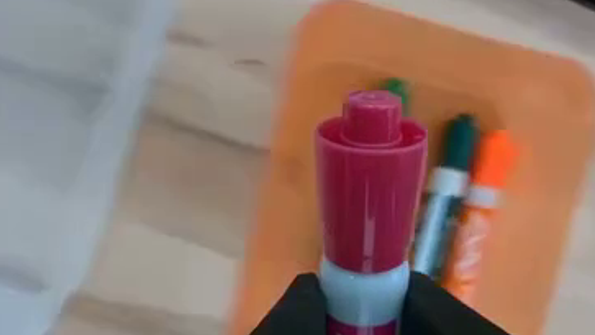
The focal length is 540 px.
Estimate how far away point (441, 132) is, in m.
0.27
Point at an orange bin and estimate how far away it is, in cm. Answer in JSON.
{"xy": [525, 89], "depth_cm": 27.3}
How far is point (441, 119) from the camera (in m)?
0.27
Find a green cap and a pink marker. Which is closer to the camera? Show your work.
Green cap: at (463, 133), depth ≈ 25.9 cm
Pink marker: at (372, 143), depth ≈ 8.7 cm
Compare the depths: 8.7 < 25.9
Answer: pink marker
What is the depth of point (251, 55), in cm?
26.1
